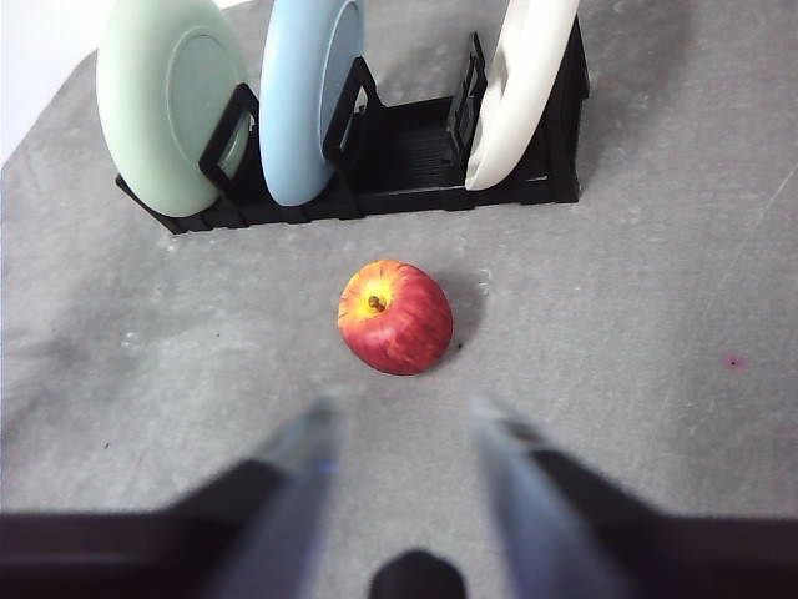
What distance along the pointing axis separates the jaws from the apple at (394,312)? Approx. 0.194 metres.
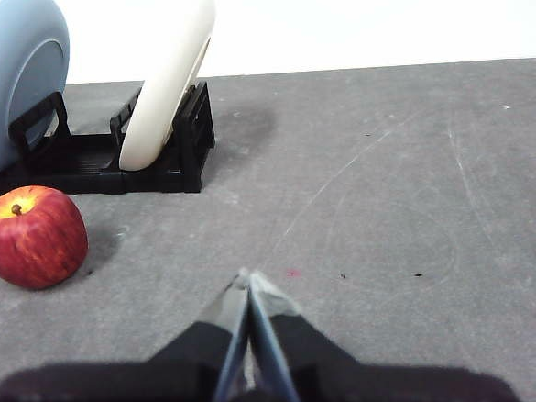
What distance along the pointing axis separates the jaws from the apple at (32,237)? Approx. 0.139 metres.
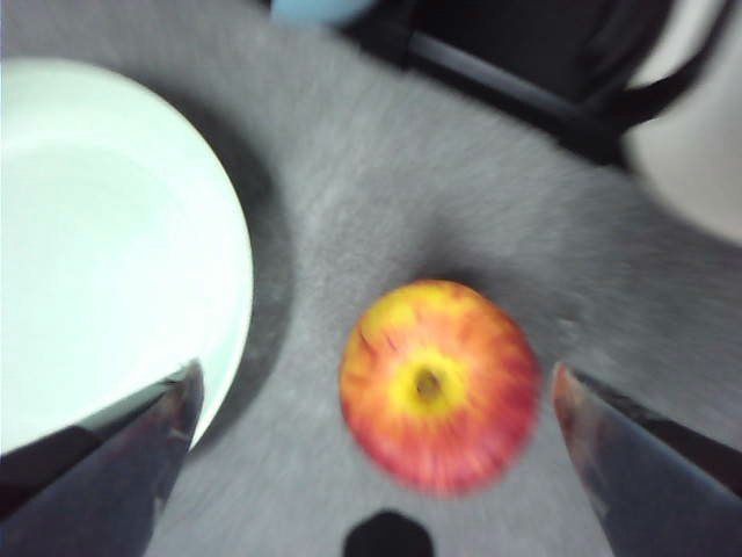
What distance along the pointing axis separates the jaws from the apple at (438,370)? Approx. 0.029 metres.
